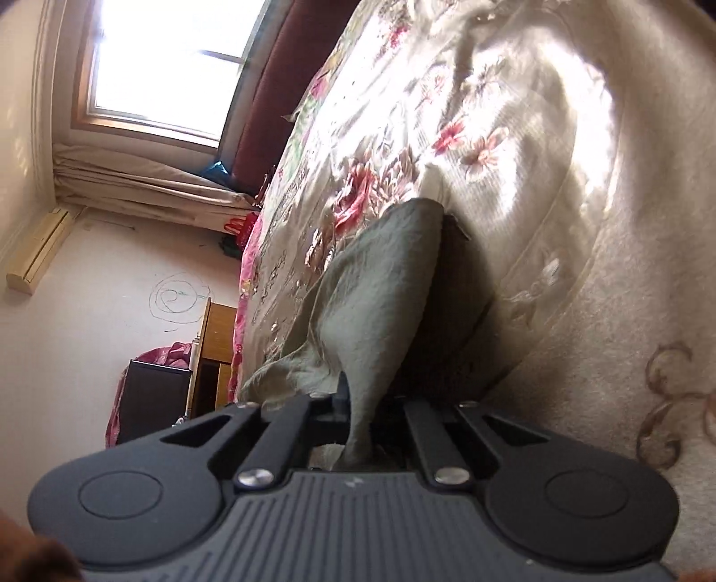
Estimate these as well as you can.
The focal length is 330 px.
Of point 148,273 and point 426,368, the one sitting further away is point 148,273.
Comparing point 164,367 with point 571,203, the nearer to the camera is point 571,203.
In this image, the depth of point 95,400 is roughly 1.5 meters.
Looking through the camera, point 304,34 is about 1.5 meters away.
